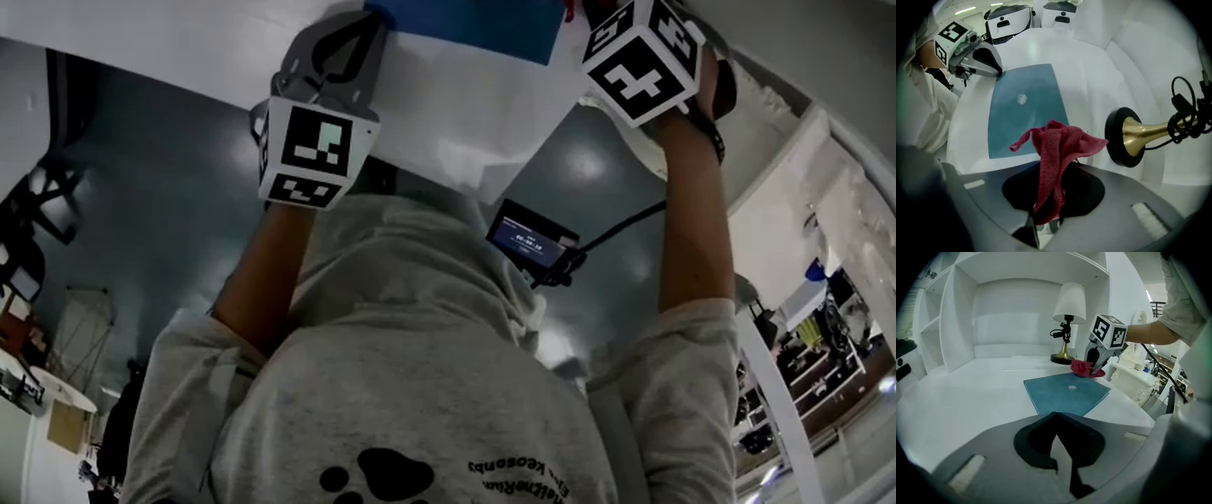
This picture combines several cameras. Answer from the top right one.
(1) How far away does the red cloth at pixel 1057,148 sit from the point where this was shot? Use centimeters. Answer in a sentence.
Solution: In camera coordinates, the red cloth at pixel 1057,148 has a depth of 8.6 centimetres.
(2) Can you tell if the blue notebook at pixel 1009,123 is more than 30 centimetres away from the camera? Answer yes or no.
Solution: no
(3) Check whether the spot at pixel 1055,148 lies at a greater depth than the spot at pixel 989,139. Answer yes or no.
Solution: no
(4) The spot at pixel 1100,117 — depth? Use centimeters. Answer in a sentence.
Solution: The distance between the lens and the spot at pixel 1100,117 is 14.4 centimetres.
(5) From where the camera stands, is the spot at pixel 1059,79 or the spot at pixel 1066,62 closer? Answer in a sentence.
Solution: Between the spot at pixel 1066,62 and the spot at pixel 1059,79, the nearer to the camera turns out to be the spot at pixel 1059,79.
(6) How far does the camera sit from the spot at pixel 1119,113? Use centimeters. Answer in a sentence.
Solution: From where the picture was taken, the spot at pixel 1119,113 is about 12.7 centimetres away.
